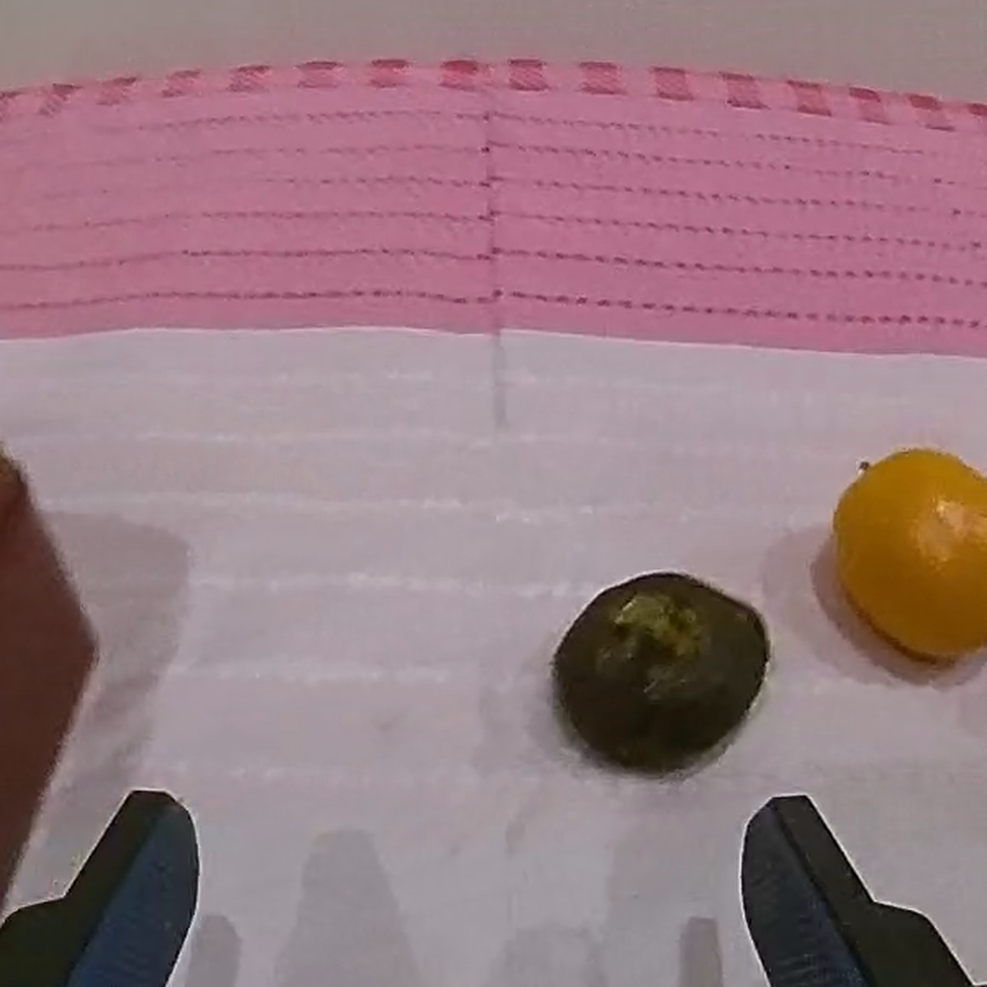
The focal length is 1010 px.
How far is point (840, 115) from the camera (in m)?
0.320
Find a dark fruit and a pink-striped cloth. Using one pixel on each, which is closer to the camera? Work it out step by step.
Dark fruit: pixel (662, 670), depth ≈ 15.7 cm
Pink-striped cloth: pixel (629, 207), depth ≈ 27.9 cm
Depths: 15.7 < 27.9
Answer: dark fruit
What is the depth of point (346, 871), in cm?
15.6
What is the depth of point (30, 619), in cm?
15.6
